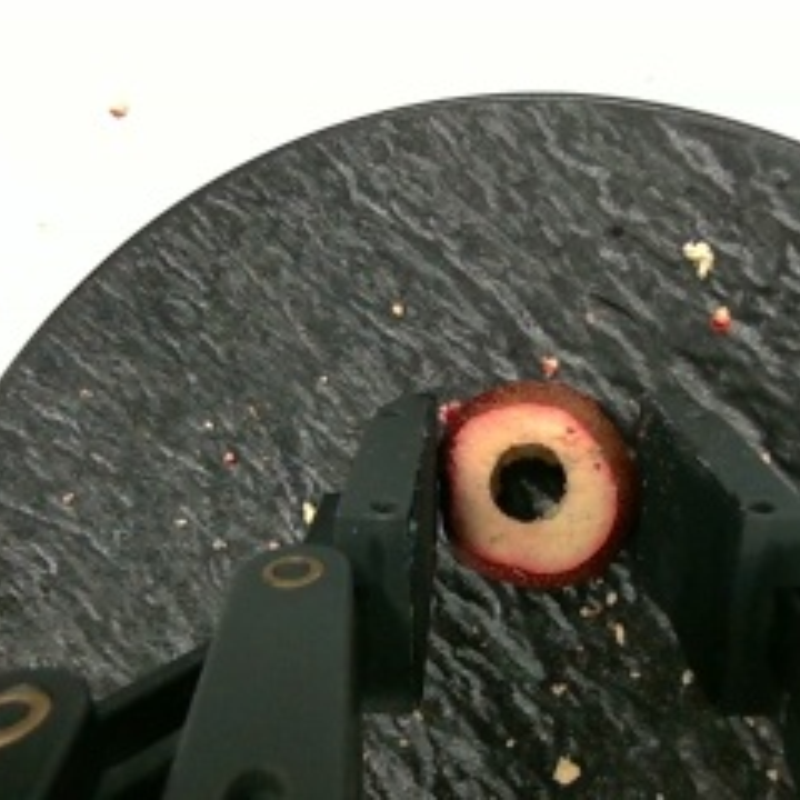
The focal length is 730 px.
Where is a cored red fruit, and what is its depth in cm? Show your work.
Position in the image: (508, 488)
Endpoints: (540, 385), (540, 585)
Size in pixels = 585 - 385 = 200 px
True size ≈ 2.4 cm
Depth = focal length * true size / size in pixels = 730 * 2.4 / 200 = 8.8 cm
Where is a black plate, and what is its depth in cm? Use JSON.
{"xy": [498, 211], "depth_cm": 12.0}
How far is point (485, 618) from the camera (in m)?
0.119
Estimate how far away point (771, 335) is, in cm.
10.9
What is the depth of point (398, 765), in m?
0.118
